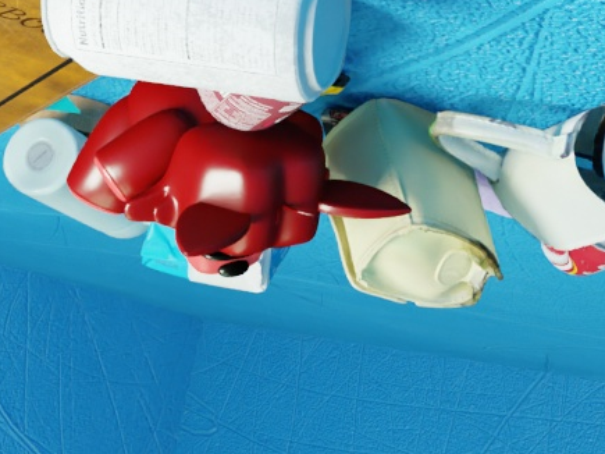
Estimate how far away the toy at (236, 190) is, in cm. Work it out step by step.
Edge pixels: (68, 177), (408, 212)
Physical span across the view ≈ 21.8 cm
Span in pixels = √((408 - 68)² + (212 - 177)²) = 342 px
Focal length ≈ 1280 px
Depth = focal length · physical span / span in pixels = 1280 · 21.8 / 342 = 81.6 cm
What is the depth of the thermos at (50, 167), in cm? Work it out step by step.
Edge pixels: (5, 146), (146, 227)
Physical span across the view ≈ 14.1 cm
Span in pixels = √((146 - 5)² + (227 - 146)²) = 163 px
Depth = focal length · physical span / span in pixels = 1280 · 14.1 / 163 = 110.7 cm
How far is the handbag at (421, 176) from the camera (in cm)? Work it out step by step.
Edge pixels: (412, 103), (412, 303)
Physical span across the view ≈ 13.5 cm
Span in pixels = 303 - 103 = 200 px
Depth = focal length · physical span / span in pixels = 1280 · 13.5 / 200 = 86.4 cm
